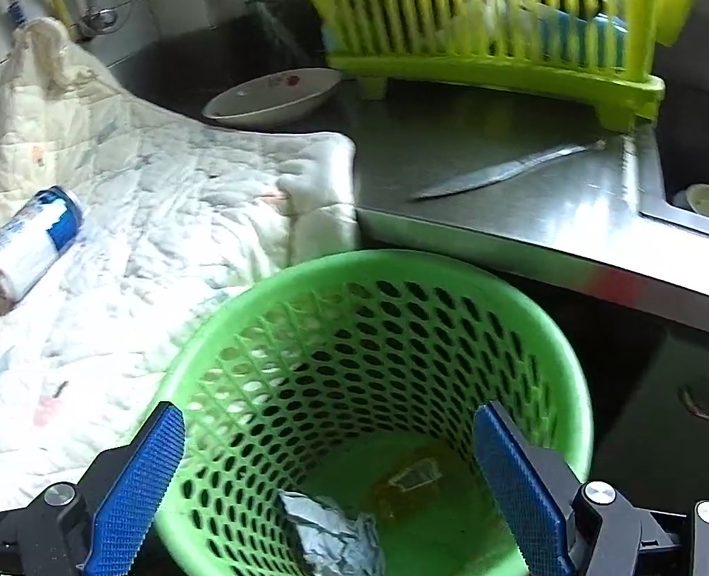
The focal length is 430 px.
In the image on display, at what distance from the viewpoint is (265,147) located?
420 millimetres

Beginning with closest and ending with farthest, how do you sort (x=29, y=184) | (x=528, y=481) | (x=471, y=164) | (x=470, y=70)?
(x=528, y=481) → (x=471, y=164) → (x=470, y=70) → (x=29, y=184)

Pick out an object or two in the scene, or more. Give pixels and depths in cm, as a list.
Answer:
- steel counter [524,215]: 29.7 cm
- white bowl [274,95]: 56.9 cm
- lime dish rack [496,32]: 37.1 cm
- yellowish wrapper [408,479]: 42.3 cm
- crumpled grey paper wad [334,539]: 34.2 cm
- knife [503,173]: 33.9 cm

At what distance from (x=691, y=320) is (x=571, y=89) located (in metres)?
0.258

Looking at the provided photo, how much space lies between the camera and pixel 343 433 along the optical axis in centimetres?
45.1

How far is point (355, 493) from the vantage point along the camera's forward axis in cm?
42.5

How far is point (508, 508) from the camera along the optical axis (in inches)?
3.44

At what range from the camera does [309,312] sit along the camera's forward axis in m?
0.351

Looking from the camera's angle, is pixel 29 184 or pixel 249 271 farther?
pixel 29 184

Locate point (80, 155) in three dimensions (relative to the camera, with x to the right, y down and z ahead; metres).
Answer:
(-0.381, -0.189, 0.501)

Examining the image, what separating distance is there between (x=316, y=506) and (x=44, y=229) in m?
0.356

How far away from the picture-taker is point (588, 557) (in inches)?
2.24

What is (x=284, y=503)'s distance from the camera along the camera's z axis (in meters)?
0.355

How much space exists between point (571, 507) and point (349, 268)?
277 millimetres

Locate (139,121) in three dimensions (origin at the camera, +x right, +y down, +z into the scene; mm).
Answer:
(-293, -232, 514)

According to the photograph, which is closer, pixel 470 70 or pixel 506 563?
pixel 506 563

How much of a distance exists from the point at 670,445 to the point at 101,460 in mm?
421

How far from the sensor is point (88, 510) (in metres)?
0.064
